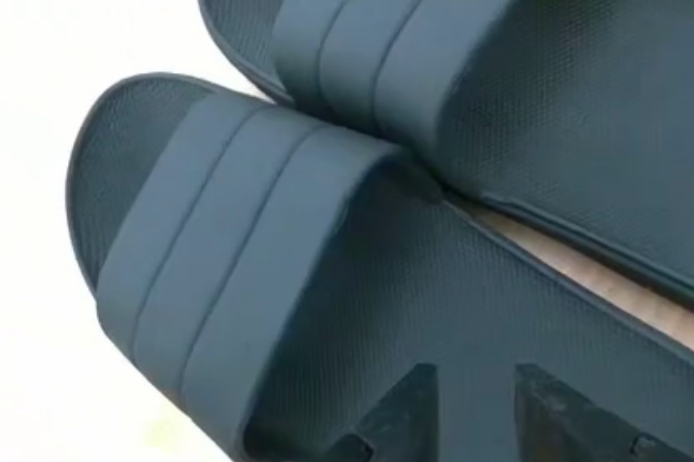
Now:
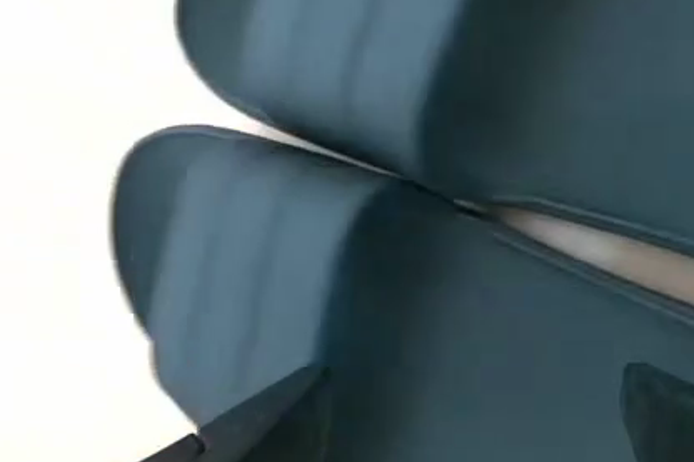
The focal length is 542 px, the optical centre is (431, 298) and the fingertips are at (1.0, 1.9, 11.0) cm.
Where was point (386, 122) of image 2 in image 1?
[412, 107]
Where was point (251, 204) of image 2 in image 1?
[256, 150]
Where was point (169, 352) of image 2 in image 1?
[125, 310]
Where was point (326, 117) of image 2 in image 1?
[350, 95]
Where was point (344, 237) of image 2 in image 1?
[352, 196]
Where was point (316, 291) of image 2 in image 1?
[313, 248]
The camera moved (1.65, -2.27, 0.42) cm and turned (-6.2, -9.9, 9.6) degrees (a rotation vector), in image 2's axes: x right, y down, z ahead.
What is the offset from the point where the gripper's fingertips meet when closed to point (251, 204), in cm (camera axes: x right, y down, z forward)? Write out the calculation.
In image 1: (256, 150)
Lens distortion: small
Corrected for the turn = (256, 150) rotated by (6.2, 9.9, -9.6) degrees = (324, 117)
Shift in y = 117 - 204 = -87 px
Pixels from centre = 117 - 298 = -181 px
Depth = (focal length · move down - pixels from centre · move ahead) / shift = (542 · (-2.27) - (-181) · 0.42) / (-87) = (-1230.34 - (-76.02)) / (-87) = -1154.32 / (-87) = 13.3 cm
Right of the camera = (x - centre x) · depth / focal length = (251 - 431) · 13.3 / 542 = -4.4 cm
Down from the camera = (y - centre y) · depth / focal length = (204 - 298) · 13.3 / 542 = -2.3 cm
From the fingertips = (right, down, depth) - fingertips = (-4.4, -2.3, 13.3) - (1.0, 1.9, 11.0) = (-5.4, -4.2, 2.3) cm
Between the fingers? no
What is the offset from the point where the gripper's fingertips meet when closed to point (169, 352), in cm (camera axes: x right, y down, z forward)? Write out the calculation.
In image 1: (125, 310)
Lens distortion: small
Corrected for the turn = (125, 310) rotated by (6.2, 9.9, -9.6) degrees = (239, 292)
Shift in x = 239 - 169 = 70 px
Pixels from centre = 239 - 431 = -192 px
Depth = (focal length · move right - pixels from centre · move ahead) / shift = (542 · 1.65 - (-192) · 0.42) / 70 = (894.3 - (-80.64)) / 70 = 974.94 / 70 = 13.9 cm
Right of the camera = (x - centre x) · depth / focal length = (169 - 431) · 13.9 / 542 = -6.7 cm
Down from the camera = (y - centre y) · depth / focal length = (352 - 298) · 13.9 / 542 = 1.4 cm
From the fingertips = (right, down, depth) - fingertips = (-6.7, 1.4, 13.9) - (1.0, 1.9, 11.0) = (-7.7, -0.5, 2.9) cm
Between the fingers? no
